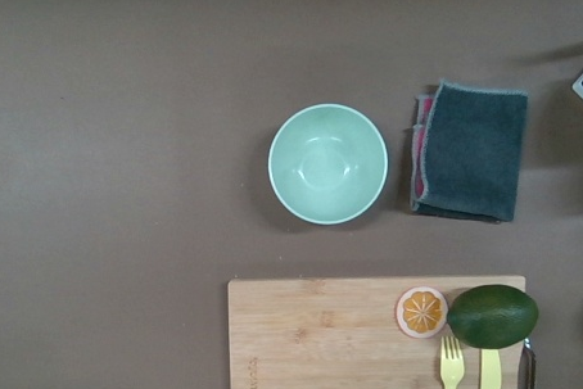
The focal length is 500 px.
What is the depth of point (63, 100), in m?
0.557
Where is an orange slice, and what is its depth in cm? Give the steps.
Position in the image: (421, 307)
Opposite edges: (421, 286), (421, 337)
Size in pixels = 337 - 286 = 51 px
Real size ≈ 5.6 cm
Distance = focal length · real size / size in pixels = 500 · 5.6 / 51 = 54.9 cm
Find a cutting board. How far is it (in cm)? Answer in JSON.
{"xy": [326, 370], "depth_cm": 56.2}
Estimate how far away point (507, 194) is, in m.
0.529
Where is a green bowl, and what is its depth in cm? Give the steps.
Position in the image: (326, 155)
Opposite edges: (328, 104), (328, 224)
Size in pixels = 224 - 104 = 120 px
Real size ≈ 12.1 cm
Distance = focal length · real size / size in pixels = 500 · 12.1 / 120 = 50.4 cm
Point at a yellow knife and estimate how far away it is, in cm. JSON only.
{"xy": [489, 357], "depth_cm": 54.9}
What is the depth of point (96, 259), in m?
0.574
